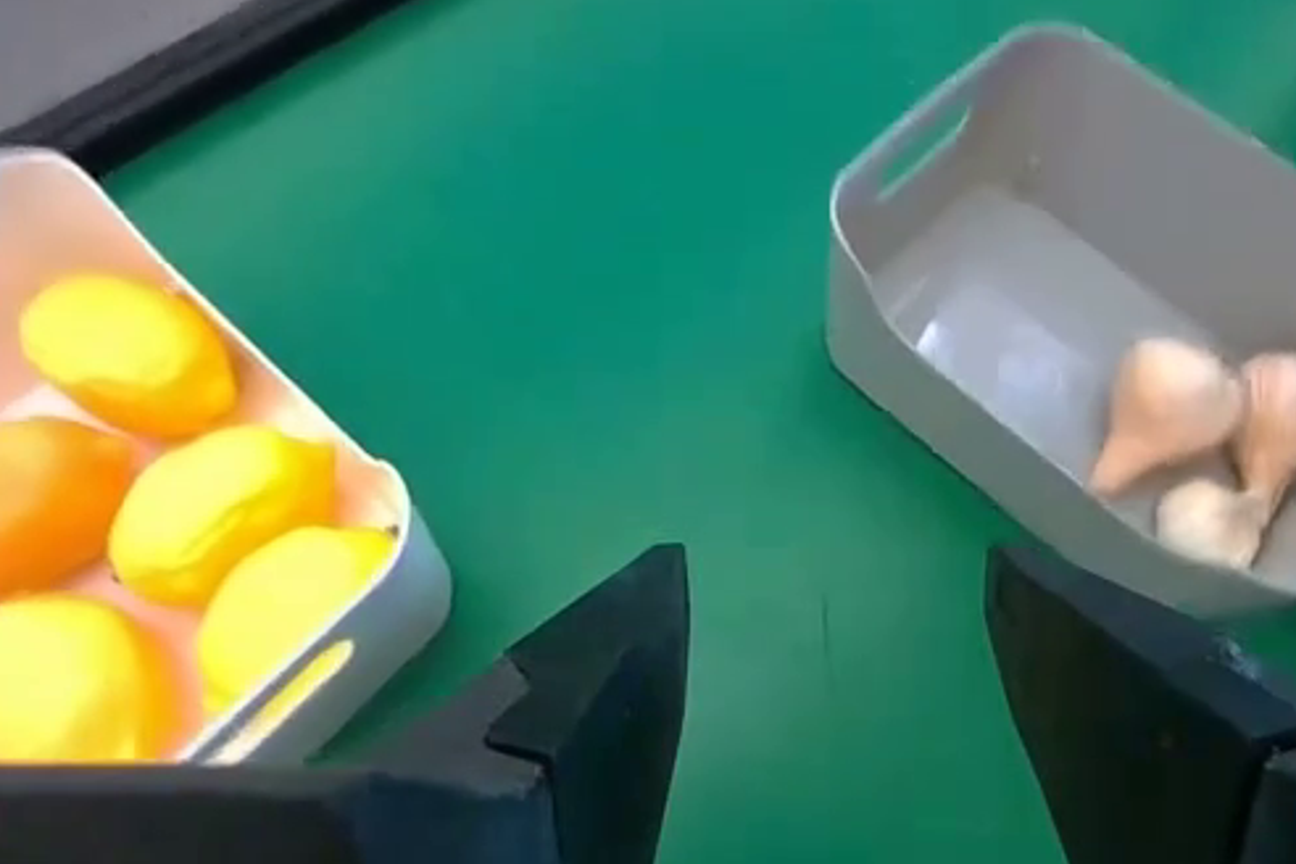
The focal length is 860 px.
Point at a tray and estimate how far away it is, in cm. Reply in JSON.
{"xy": [1168, 301], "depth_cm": 36.2}
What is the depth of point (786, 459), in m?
0.33
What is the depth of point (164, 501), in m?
0.25
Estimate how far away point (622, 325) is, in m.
0.35
